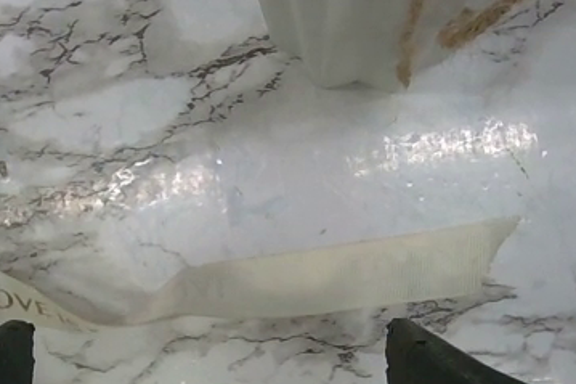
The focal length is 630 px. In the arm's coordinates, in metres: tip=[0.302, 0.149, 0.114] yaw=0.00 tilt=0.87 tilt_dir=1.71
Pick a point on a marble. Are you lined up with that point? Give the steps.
Marble: pixel (108, 129)
Going straight down, the gripper lands at: (257, 301)
Offset right in the picture ≈ -0.059 m
Offset up in the picture ≈ 0.070 m
Picture right, in the arm's axes = (cos(yaw), sin(yaw)) = (cos(0.00), sin(0.00)) = (1.000, 0.000)
Picture up, in the arm's axes = (-sin(yaw), cos(yaw)) = (0.000, 1.000)
Move = offset right × picture right + offset up × picture up = -0.059 × (1.000, 0.000) + 0.070 × (0.000, 1.000) = (-0.059, 0.070) m
Target = tip + move = (0.302, 0.149) + (-0.059, 0.070) = (0.243, 0.219) m
Distance to move = √((-0.059)² + 0.070²) = 0.092 m
Lined up (within 0.02 m)? 0.092 ≥ 0.02, so no
